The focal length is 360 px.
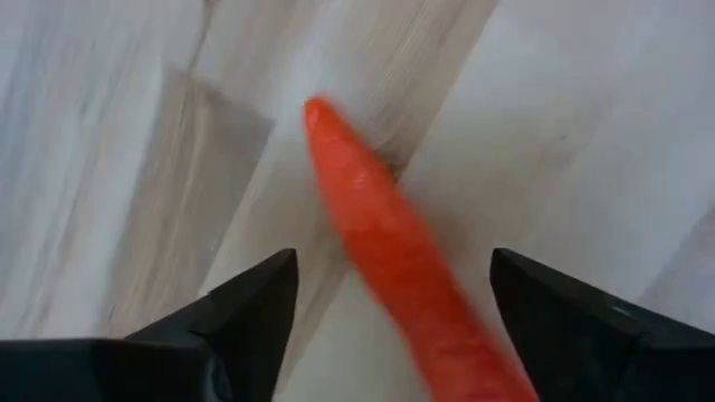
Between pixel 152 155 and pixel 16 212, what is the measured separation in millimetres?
59

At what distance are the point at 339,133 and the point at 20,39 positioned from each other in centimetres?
11.3

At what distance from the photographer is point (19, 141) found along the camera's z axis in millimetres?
126

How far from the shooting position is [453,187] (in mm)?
117

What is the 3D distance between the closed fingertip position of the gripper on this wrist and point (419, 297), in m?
0.014

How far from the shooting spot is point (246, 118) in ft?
0.388

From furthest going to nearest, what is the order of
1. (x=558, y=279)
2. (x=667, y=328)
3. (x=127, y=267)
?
(x=127, y=267)
(x=558, y=279)
(x=667, y=328)

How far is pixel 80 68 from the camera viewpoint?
120 mm

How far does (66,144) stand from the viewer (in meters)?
0.125

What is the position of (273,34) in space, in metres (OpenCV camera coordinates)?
(-0.028, -0.054, 0.113)

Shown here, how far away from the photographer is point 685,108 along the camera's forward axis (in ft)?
0.352

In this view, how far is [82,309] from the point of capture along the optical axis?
0.136 meters

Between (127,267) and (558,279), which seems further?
(127,267)

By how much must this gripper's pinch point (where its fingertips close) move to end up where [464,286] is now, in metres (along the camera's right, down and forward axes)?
(0.025, 0.009, 0.013)

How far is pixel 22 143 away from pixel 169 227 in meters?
0.059

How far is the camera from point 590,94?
0.109 meters

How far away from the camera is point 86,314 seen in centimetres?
13.7

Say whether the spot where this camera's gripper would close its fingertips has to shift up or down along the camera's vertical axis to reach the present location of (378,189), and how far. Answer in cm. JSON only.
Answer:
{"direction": "up", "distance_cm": 2.3}

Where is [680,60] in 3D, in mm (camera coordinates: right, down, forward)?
(94, -42, 105)

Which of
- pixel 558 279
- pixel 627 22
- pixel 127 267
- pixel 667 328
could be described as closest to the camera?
pixel 667 328

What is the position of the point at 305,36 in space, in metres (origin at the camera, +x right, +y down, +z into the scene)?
(-0.017, -0.053, 0.112)

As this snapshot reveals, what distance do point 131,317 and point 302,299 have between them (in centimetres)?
6.7

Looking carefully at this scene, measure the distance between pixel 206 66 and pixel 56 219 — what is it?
8.0 cm

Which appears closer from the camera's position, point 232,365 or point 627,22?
point 232,365

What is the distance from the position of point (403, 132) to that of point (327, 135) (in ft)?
0.085

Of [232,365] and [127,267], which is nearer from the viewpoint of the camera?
[232,365]

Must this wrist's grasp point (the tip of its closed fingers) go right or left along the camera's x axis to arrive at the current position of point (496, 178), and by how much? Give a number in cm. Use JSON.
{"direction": "right", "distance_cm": 3.3}
